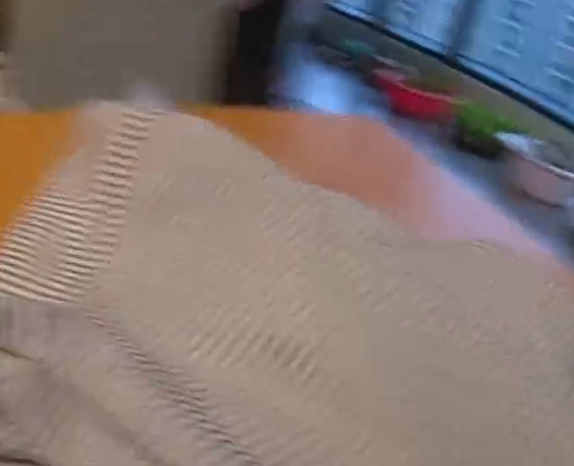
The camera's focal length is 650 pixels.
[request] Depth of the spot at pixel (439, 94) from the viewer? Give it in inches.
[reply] 109.0 in
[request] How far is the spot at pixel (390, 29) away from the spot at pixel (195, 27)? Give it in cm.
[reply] 310.7 cm
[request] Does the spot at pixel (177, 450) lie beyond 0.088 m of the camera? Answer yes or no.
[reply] yes
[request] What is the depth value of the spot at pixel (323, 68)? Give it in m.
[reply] 3.256 m
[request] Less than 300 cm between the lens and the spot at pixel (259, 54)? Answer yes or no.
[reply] yes
